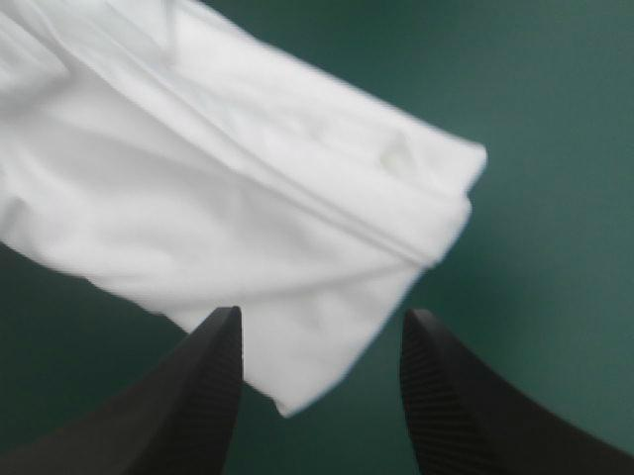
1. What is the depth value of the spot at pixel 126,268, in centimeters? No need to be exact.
23
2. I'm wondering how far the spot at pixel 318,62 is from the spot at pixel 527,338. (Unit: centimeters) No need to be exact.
16
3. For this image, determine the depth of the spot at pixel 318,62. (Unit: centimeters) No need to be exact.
24
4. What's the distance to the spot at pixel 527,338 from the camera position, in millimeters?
206
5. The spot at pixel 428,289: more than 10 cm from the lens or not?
yes
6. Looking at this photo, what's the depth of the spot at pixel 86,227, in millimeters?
241
